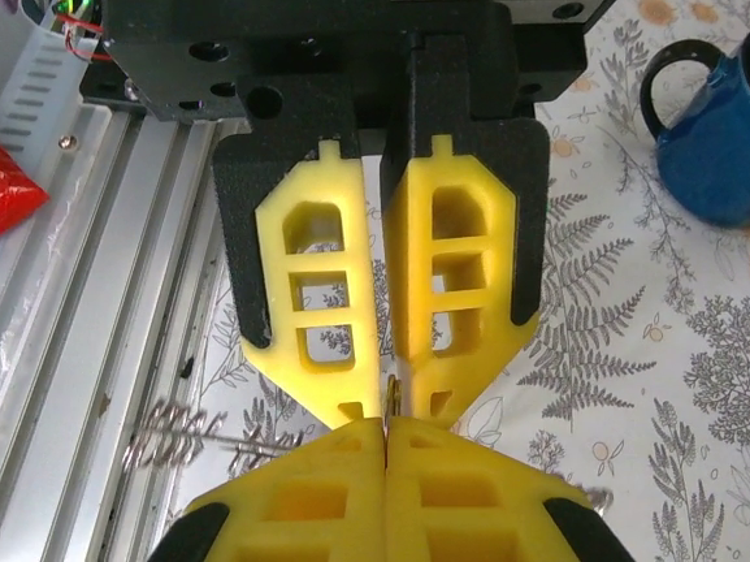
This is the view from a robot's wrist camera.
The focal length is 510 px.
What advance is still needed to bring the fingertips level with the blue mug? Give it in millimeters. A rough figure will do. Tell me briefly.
189 millimeters ahead.
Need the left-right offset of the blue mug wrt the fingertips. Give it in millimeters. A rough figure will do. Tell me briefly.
183 millimeters to the right, roughly.
